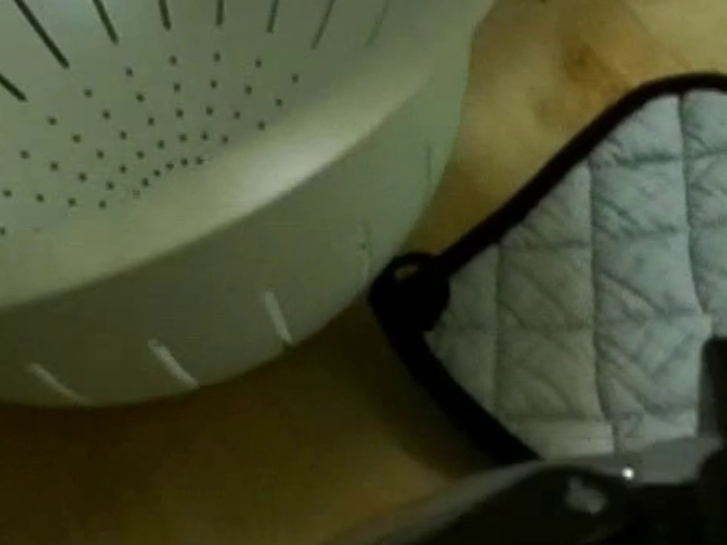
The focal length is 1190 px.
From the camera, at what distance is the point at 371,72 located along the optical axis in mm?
243

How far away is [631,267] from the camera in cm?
37.2

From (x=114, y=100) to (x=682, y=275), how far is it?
212 mm

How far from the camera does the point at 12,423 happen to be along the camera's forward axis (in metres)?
0.398

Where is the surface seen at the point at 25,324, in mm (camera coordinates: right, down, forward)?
(-71, 11, 270)

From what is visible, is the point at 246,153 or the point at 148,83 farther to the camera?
the point at 148,83

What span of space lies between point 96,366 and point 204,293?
4.2 centimetres

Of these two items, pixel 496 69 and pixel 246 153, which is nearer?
pixel 246 153

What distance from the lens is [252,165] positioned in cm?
23.4

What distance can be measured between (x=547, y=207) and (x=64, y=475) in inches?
6.81

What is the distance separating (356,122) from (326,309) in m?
0.104

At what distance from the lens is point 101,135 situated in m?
0.440

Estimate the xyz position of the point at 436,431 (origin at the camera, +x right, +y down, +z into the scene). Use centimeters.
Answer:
(2.3, 4.9, 36.9)

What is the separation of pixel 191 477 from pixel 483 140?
153 mm

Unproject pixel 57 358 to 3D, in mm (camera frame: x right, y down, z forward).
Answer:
(-70, 20, 294)

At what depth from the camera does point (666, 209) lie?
380 millimetres

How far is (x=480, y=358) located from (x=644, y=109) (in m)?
0.111

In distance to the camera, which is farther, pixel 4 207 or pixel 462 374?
pixel 4 207

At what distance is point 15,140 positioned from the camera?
0.436m

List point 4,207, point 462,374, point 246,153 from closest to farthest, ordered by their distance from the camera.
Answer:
point 246,153 < point 462,374 < point 4,207

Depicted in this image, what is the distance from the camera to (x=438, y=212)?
412 mm

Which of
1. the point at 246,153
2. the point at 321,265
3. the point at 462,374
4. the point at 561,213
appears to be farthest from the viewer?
the point at 561,213

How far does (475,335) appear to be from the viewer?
361 mm
